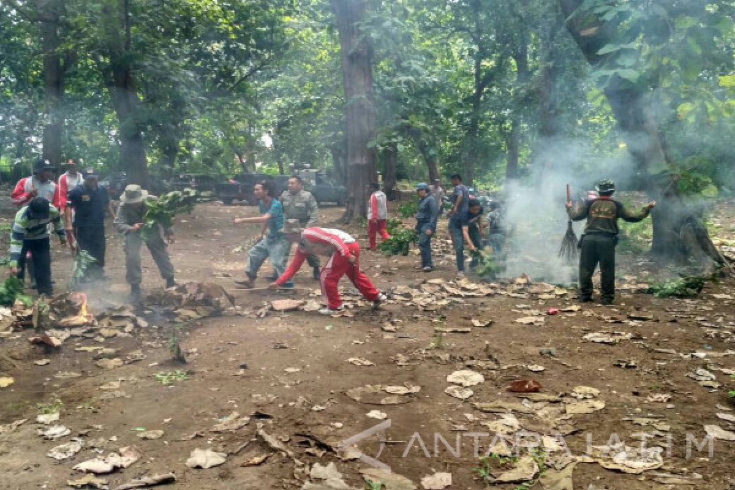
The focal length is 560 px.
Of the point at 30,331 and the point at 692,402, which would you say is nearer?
the point at 692,402

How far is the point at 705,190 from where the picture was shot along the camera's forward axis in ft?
28.4

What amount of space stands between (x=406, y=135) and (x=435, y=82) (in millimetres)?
1895

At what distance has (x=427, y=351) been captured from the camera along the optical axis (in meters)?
5.89

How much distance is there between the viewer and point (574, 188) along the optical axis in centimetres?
1368

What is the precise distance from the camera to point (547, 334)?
6.59 m

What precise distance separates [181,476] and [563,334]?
4703 mm

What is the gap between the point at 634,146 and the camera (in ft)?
32.1

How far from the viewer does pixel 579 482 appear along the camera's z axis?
3.45 m

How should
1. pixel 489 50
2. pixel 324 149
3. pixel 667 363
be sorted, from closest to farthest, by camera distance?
pixel 667 363, pixel 489 50, pixel 324 149

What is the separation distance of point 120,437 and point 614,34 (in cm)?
850

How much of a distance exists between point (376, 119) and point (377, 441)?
43.9 ft

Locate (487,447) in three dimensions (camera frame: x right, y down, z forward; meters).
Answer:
(0.83, 1.41, 3.87)

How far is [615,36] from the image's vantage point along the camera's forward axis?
303 inches

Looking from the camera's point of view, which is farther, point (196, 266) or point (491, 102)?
point (491, 102)

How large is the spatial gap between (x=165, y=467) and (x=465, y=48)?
25799 millimetres

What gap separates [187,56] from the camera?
1745cm

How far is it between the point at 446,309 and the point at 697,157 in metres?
5.05

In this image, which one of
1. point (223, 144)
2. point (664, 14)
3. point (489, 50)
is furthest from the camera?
point (223, 144)

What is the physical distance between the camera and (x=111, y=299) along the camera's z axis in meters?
8.03

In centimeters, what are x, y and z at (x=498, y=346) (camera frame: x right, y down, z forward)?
(144, 112, 609)

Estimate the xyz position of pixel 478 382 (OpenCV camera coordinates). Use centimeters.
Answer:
(101, 125, 507)

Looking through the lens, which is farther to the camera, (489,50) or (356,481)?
(489,50)
